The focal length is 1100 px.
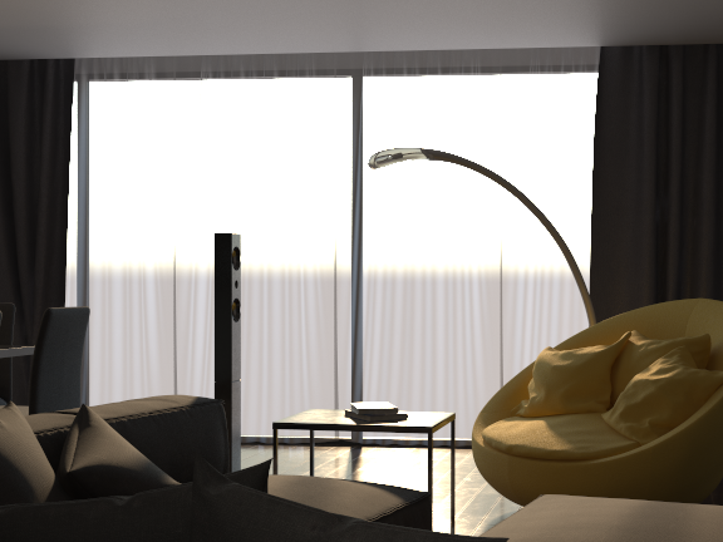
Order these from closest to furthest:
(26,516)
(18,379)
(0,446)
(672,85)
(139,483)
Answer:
1. (26,516)
2. (0,446)
3. (139,483)
4. (672,85)
5. (18,379)

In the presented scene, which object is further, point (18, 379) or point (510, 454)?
point (18, 379)

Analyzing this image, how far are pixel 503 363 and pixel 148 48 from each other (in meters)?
2.97

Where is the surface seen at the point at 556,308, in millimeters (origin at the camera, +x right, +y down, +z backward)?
(1263, 240, -7068)

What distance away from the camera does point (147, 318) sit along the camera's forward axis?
7511 millimetres

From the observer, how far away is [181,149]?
7.52 metres

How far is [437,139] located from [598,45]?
1.23 metres

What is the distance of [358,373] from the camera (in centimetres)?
729

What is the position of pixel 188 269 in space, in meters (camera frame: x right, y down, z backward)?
(-1.16, -0.01, -7.54)

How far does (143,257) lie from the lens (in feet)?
24.6

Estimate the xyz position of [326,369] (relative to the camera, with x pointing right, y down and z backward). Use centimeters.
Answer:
(-23, 65, -734)

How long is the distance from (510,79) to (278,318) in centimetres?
219

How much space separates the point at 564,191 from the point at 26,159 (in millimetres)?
3555

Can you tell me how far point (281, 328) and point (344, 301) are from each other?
0.46m

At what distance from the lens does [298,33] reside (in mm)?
6360

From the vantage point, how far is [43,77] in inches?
297

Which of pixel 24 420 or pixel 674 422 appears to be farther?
pixel 674 422

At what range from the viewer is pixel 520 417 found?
17.8 ft

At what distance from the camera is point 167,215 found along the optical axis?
754cm

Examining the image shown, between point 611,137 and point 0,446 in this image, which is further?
point 611,137

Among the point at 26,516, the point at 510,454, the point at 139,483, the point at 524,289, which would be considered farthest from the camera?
the point at 524,289

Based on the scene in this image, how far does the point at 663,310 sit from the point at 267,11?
8.44ft

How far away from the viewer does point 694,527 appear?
2792 mm
